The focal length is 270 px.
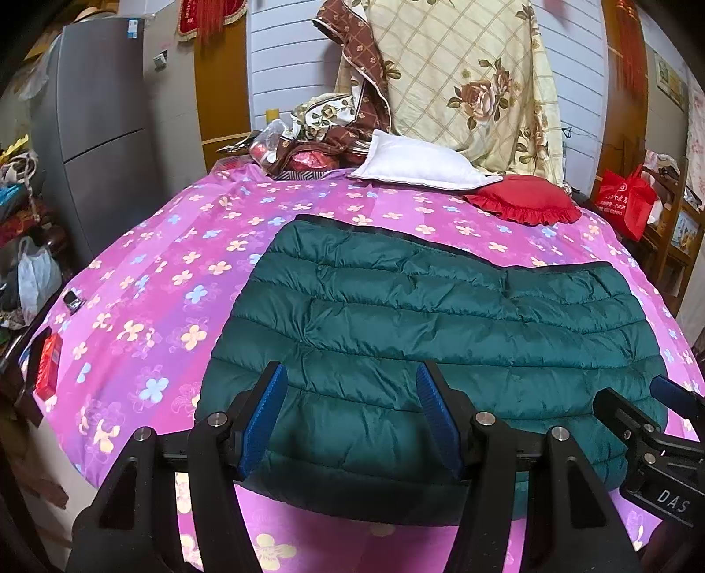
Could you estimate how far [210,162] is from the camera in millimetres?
1206

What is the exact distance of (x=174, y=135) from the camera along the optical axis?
45.05 inches

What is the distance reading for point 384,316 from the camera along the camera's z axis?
0.197m

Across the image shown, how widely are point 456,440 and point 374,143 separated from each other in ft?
3.230

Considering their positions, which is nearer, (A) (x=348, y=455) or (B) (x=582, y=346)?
(A) (x=348, y=455)

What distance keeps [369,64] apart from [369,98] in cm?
14.7

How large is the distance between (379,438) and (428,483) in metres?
0.040

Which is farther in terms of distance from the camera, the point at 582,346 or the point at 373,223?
the point at 373,223

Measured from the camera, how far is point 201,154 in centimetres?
120.4

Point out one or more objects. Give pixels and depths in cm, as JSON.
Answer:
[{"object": "folded green puffer jacket", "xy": [440, 334], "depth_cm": 18.1}, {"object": "pink floral bedsheet", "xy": [146, 282], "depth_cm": 38.3}]

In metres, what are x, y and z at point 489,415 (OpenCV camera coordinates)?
(0.044, 0.039, 0.074)

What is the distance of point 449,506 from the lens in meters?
0.117

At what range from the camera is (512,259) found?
1.442 feet

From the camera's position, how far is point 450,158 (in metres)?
0.724

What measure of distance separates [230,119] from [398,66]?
2.796ft

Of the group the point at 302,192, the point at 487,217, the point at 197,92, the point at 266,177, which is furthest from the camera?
the point at 197,92

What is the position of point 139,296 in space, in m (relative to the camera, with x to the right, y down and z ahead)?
(-0.364, 0.001, 0.357)

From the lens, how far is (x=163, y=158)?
4.060 feet
